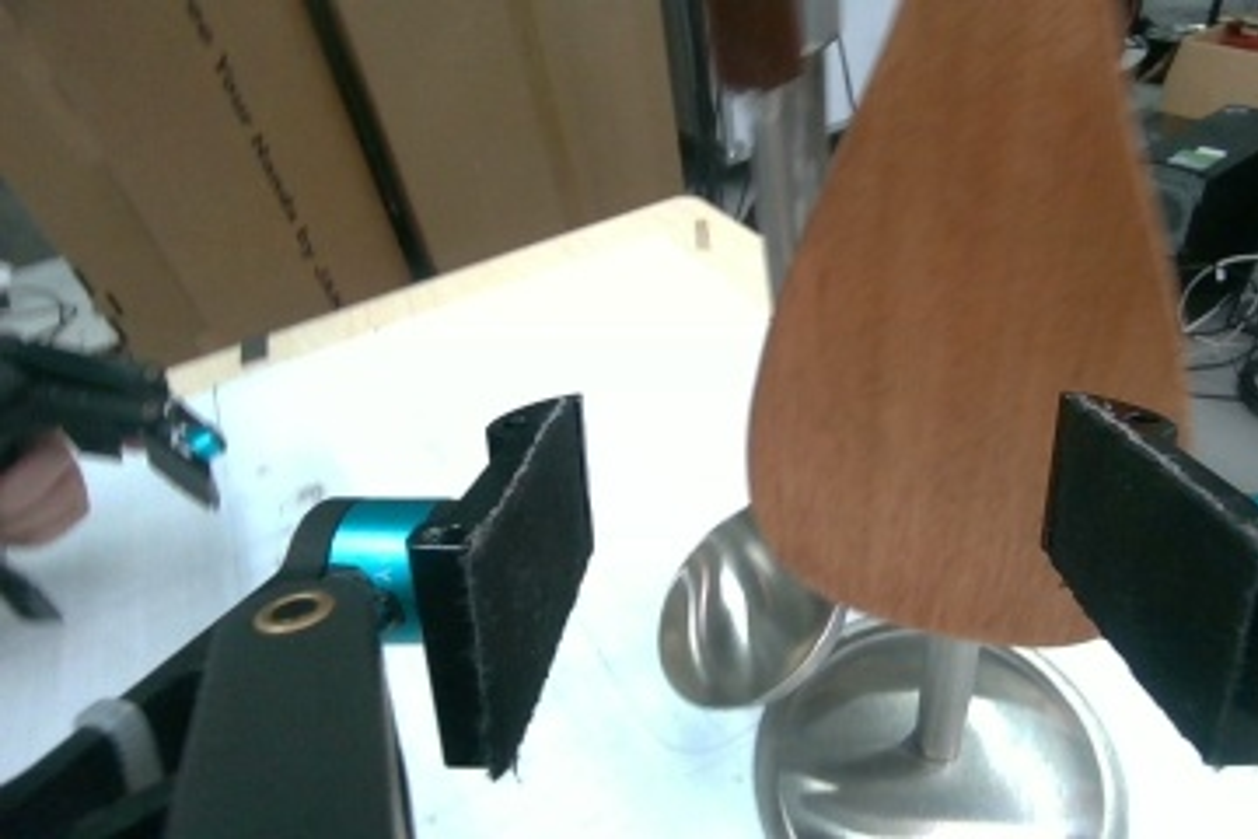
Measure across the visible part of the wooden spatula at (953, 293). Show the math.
True size ~ 5.8 cm
Edges: (805, 240), (1183, 377)
Size in pixels = sqrt((1183 - 805)**2 + (377 - 240)**2) = 402 px
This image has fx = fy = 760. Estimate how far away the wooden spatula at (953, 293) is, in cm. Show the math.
Distance = focal length * true size / size in pixels = 760 * 5.8 / 402 = 11.0 cm
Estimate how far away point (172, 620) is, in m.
0.407
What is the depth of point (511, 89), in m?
1.786
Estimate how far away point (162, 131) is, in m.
1.222
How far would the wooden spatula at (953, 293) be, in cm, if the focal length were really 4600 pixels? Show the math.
Distance = focal length * true size / size in pixels = 4600 * 5.8 / 402 = 66.4 cm
